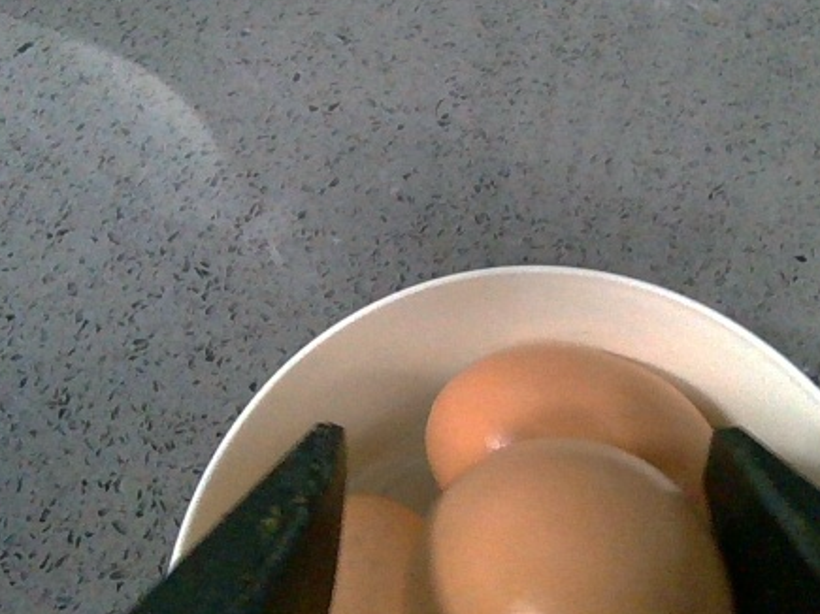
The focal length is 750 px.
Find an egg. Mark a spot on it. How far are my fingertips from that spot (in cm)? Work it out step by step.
Where the fingertips would meet: at (513, 449), depth: about 10.0 cm
Egg: at (572, 601), depth: about 7.9 cm
Forward = object depth - fingertip depth = 7.9 - 10.0 = -2.1 cm
Right of the fingertips: about 0.5 cm
Down from the fingertips: about 1.2 cm
Straight-line distance = sqrt(forward^2 + right^2 + down^2) = sqrt((-2.1)^2 + 0.5^2 + 1.2^2) = 2.5 cm
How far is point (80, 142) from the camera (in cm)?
22.5
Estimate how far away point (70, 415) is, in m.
0.178
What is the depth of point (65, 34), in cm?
25.0
